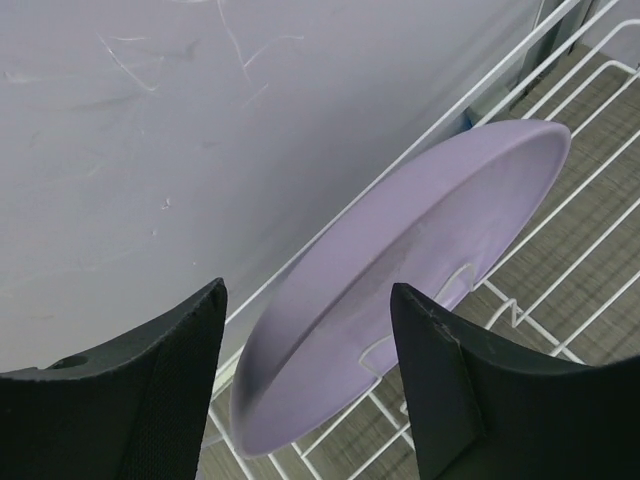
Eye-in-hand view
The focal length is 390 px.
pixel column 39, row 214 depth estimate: 5.5 inches
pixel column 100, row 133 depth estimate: 5.3 inches
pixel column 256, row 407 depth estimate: 5.3 inches
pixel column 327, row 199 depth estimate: 10.4 inches
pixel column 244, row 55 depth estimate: 6.0 inches
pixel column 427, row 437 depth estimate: 4.1 inches
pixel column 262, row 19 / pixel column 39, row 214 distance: 4.3 inches
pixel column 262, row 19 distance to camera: 5.8 inches
